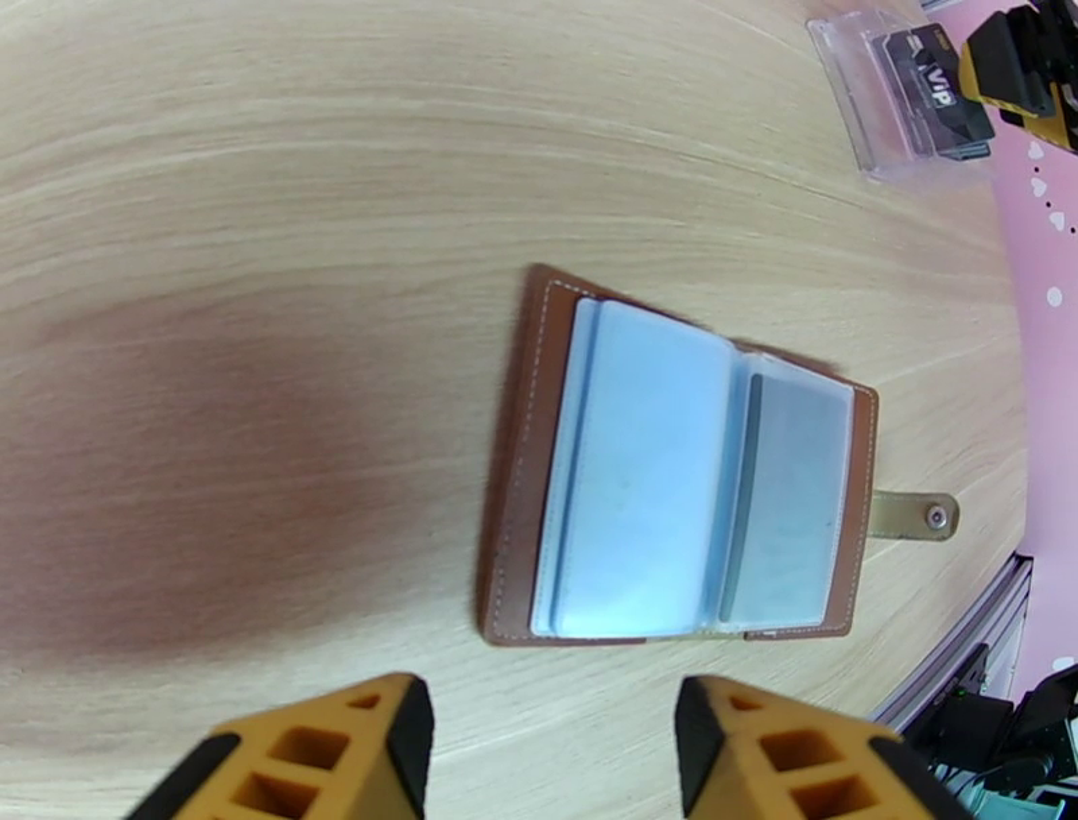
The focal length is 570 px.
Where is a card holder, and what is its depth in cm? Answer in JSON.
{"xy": [720, 565], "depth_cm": 17.5}
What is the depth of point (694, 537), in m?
0.167
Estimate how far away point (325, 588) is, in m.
0.131
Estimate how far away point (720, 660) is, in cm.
19.2
